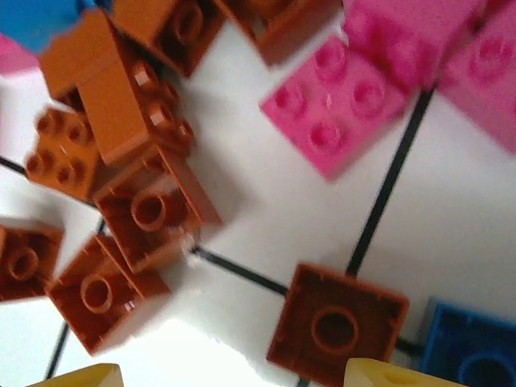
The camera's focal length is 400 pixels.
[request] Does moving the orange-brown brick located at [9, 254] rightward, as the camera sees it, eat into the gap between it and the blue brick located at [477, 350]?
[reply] Yes.
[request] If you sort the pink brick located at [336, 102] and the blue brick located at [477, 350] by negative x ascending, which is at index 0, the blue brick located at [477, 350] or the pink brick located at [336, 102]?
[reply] The blue brick.
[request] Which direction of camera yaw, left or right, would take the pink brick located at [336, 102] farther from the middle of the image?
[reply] Left.
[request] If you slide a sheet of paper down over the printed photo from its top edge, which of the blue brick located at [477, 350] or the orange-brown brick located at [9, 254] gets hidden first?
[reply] The orange-brown brick.
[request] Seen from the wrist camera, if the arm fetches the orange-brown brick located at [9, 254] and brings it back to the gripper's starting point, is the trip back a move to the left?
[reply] No.
